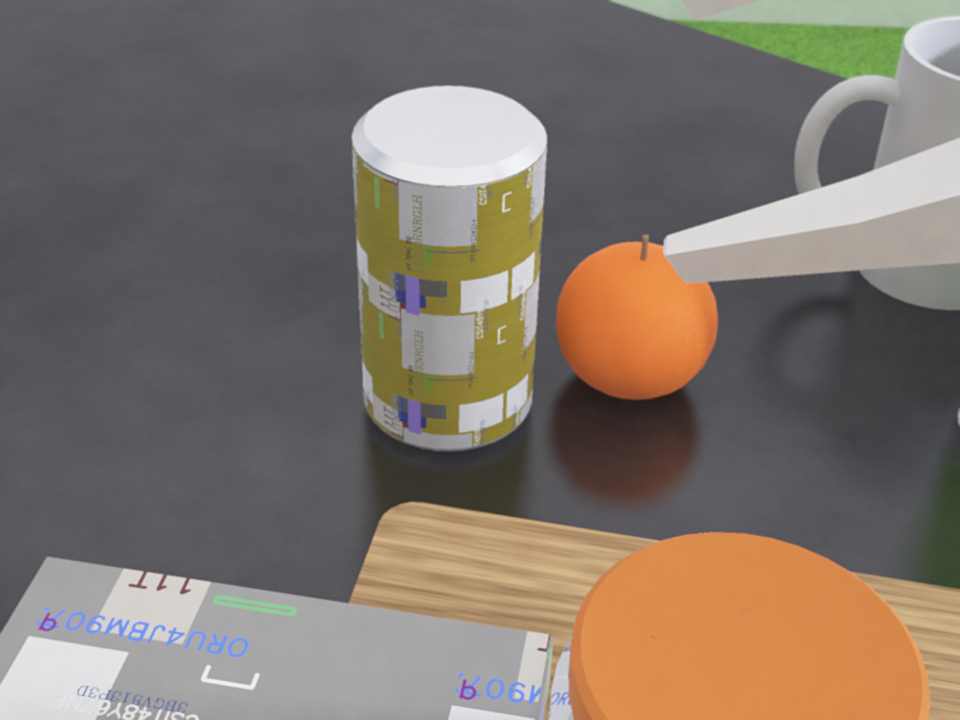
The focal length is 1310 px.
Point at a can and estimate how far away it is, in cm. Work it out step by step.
Position in the image: (448, 263)
Opposite edges: (449, 86), (449, 451)
Size in pixels = 451 - 86 = 365 px
True size ≈ 13.3 cm
Distance = focal length · true size / size in pixels = 1310 · 13.3 / 365 = 47.7 cm
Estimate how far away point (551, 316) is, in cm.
56.5
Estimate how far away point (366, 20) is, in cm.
80.2
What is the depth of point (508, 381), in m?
0.481
